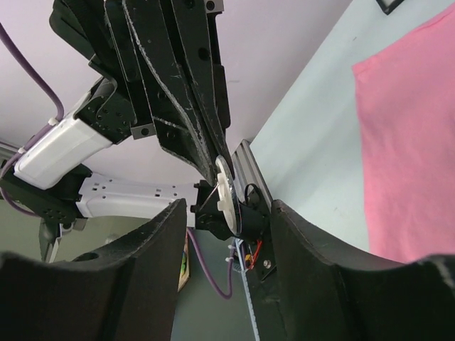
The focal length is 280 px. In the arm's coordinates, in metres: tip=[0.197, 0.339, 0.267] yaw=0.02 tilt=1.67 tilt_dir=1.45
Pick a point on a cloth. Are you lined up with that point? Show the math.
Cloth: at (405, 84)
Where the gripper would land if it went straight down: right of the image
Offset right in the image ≈ 0.097 m, ignoring height (the point only appears left of the landing spot because of the viewpoint)
Offset up in the image ≈ 0.265 m
Image right, in the arm's axes = (cos(yaw), sin(yaw)) = (cos(0.02), sin(0.02)) = (1.000, 0.020)
Image up, in the arm's axes = (-sin(yaw), cos(yaw)) = (-0.020, 1.000)
Move = offset right × image right + offset up × image up = 0.097 × (1.000, 0.020) + 0.265 × (-0.020, 1.000) = (0.092, 0.267) m
Goal = tip + move = (0.197, 0.339) + (0.092, 0.267) = (0.289, 0.606) m
Distance to move = √(0.092² + 0.267²) = 0.282 m
Lined up (within 0.02 m)? 0.282 ≥ 0.02, so no
